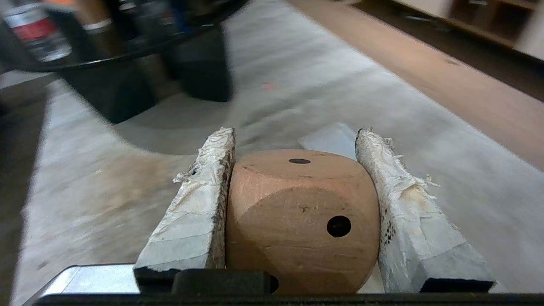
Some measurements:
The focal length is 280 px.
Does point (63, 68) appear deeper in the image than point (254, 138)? No.
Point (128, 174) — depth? Close to 1.010 meters.
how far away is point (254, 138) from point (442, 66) 0.930 meters or so.
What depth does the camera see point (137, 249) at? It's roughly 0.803 meters from the lens.
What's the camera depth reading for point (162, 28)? It's 0.799 meters away.
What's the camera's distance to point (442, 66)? Close to 1.242 meters.
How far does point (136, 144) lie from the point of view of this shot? I'd estimate 1.116 meters.
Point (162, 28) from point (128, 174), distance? ~0.535 meters
